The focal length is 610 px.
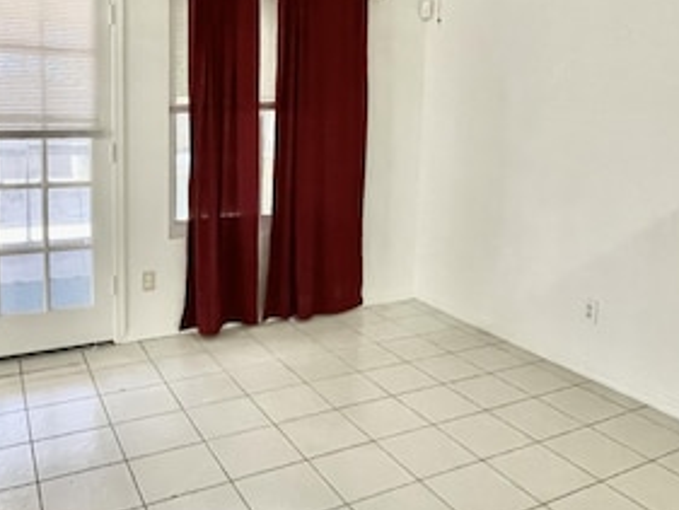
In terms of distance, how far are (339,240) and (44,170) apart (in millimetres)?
1880

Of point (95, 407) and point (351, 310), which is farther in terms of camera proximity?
point (351, 310)

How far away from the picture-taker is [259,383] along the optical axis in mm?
3249

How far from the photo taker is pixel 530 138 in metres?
3.54

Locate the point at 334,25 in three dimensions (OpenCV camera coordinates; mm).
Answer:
(-29, -1504, 3791)

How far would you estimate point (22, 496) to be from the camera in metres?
2.32

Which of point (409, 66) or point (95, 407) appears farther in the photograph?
point (409, 66)

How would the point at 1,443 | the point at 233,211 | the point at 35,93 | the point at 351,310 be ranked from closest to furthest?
the point at 1,443
the point at 35,93
the point at 233,211
the point at 351,310

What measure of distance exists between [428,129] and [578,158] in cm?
135

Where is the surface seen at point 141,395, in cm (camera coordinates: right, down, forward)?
(-97, 66, 310)

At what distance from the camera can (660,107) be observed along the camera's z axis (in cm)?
283

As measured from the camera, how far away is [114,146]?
339 cm

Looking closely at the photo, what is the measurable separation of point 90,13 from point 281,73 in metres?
1.13

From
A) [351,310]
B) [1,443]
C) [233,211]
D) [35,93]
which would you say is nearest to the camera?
[1,443]

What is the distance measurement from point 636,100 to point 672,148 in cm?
30

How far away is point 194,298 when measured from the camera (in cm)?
381

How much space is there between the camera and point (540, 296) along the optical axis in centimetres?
364

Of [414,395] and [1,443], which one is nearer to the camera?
[1,443]

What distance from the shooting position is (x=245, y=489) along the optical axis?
2390 millimetres

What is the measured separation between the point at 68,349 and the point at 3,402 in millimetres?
618

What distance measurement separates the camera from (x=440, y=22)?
13.5 ft

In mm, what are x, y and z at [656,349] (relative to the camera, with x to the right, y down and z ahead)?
(1538, 431, 3048)

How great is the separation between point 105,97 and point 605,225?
110 inches
